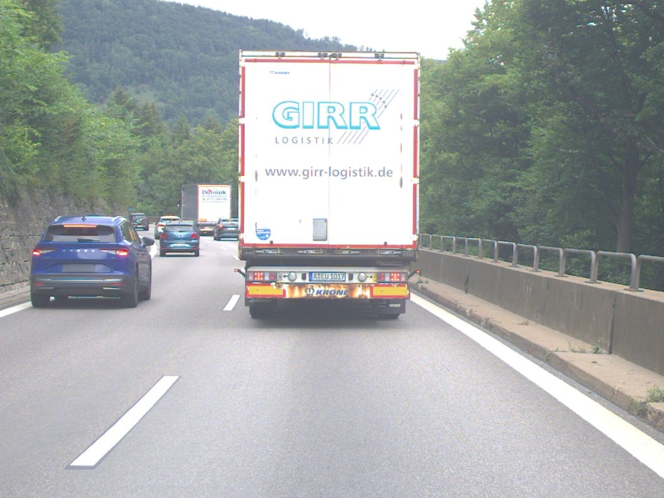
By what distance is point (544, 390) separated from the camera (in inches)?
586

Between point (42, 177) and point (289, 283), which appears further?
point (42, 177)

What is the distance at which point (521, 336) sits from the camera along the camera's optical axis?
72.0 feet

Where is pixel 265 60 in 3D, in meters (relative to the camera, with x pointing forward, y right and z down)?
(22.17, -0.90, -2.57)

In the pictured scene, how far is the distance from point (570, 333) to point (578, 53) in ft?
92.0

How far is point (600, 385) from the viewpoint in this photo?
1505 cm

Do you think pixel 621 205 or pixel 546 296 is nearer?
pixel 546 296

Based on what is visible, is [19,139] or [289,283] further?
[19,139]

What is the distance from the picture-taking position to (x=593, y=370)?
52.2 ft

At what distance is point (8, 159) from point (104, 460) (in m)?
24.8

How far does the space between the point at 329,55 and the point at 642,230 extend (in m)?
26.4

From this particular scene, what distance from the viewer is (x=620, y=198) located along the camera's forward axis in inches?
1837

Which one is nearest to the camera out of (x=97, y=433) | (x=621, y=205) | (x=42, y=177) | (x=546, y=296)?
(x=97, y=433)

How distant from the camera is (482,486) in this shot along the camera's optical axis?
9571 mm

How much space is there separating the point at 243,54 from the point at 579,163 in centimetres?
2786

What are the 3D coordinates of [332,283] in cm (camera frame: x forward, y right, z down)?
(2241, 2, 48)

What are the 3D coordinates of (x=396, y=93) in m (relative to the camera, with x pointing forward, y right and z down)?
(22.12, 0.88, -2.11)

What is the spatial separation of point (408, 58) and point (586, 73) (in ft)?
66.5

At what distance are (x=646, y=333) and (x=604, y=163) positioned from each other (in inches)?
1235

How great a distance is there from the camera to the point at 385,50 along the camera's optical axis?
871 inches

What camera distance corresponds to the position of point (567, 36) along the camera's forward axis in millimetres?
42469

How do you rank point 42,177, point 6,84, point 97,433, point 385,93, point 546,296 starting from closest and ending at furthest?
point 97,433, point 385,93, point 546,296, point 6,84, point 42,177

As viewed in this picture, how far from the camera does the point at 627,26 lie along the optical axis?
43407mm
